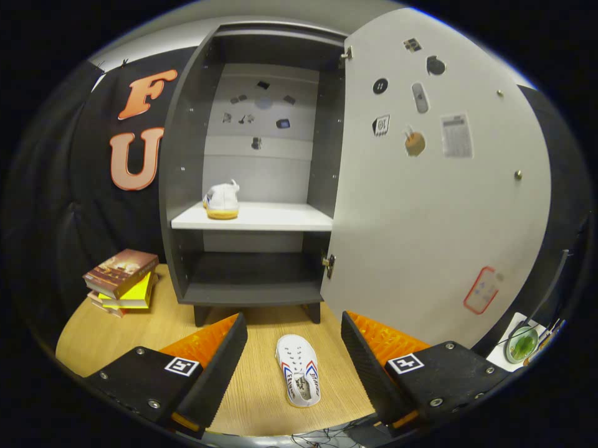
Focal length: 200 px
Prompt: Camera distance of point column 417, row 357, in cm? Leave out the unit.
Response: 5.8

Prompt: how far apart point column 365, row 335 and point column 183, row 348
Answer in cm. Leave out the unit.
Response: 10.3

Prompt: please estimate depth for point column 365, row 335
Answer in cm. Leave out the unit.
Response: 9.8

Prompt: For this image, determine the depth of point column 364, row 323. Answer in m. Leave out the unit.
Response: 0.113

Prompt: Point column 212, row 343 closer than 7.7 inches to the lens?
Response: yep

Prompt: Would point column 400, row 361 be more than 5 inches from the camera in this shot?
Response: nope

